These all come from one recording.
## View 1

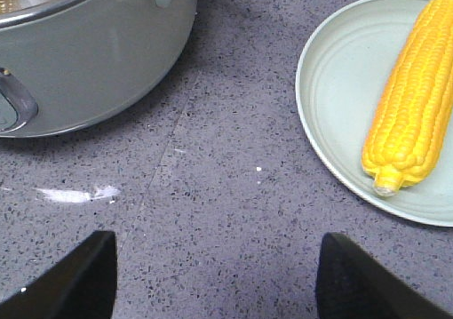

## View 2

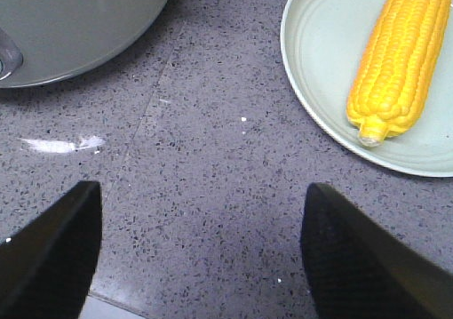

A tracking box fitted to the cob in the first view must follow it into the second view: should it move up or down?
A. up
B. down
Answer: A
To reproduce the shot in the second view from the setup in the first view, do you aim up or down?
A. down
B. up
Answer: A
